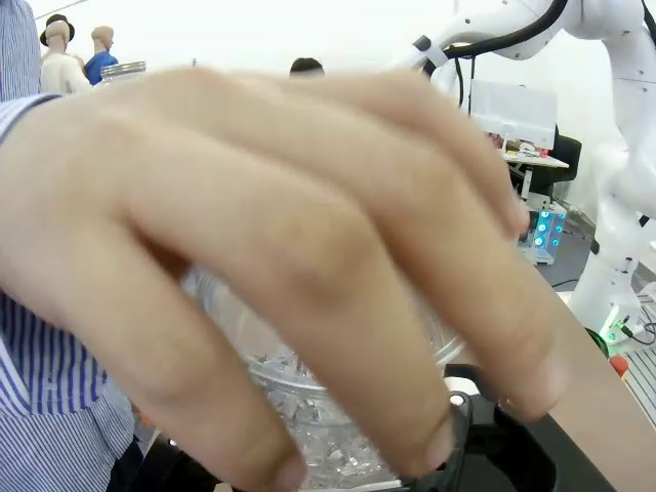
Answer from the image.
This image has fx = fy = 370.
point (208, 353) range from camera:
63 mm
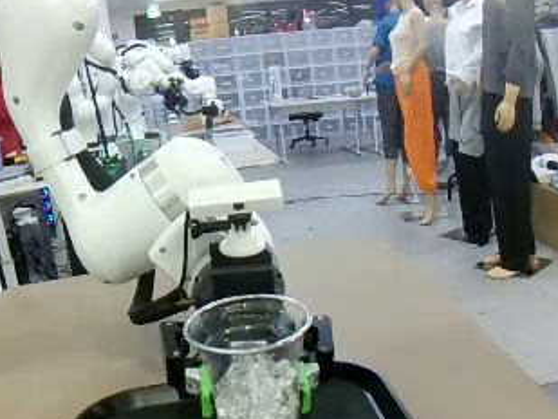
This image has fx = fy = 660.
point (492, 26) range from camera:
2960 mm
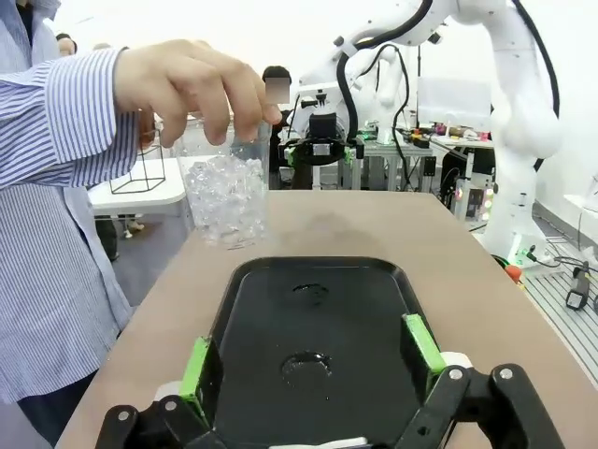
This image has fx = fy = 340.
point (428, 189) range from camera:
2765 mm
